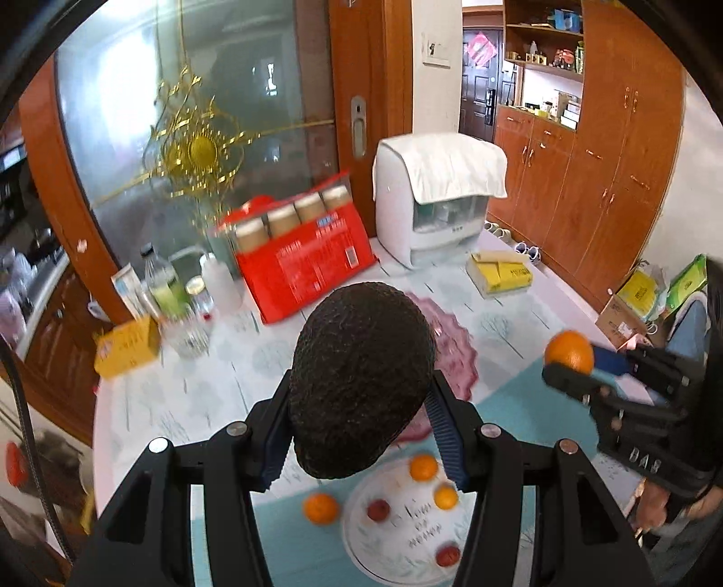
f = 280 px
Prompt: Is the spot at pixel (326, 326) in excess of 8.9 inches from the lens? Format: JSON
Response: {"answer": false}

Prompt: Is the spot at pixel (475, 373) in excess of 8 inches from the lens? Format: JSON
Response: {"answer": true}

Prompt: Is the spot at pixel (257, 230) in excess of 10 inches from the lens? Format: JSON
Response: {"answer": true}

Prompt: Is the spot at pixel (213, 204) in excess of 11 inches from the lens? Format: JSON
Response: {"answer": true}

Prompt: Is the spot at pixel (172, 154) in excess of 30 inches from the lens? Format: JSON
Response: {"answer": false}

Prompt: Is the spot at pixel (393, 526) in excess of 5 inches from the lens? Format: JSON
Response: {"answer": true}

